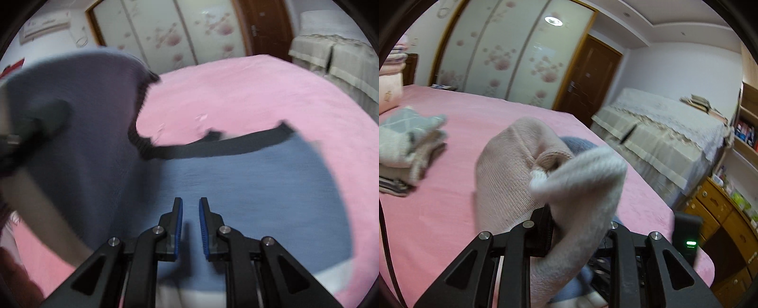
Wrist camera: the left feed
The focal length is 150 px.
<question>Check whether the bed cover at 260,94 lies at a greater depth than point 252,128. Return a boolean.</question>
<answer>True</answer>
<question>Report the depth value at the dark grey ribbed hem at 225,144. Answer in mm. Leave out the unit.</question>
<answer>206</answer>
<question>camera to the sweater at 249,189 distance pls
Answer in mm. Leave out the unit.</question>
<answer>147</answer>
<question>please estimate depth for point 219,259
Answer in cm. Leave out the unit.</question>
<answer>6.4</answer>
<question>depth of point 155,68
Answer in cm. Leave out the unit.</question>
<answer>177.9</answer>
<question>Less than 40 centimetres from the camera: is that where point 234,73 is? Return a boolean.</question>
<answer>False</answer>
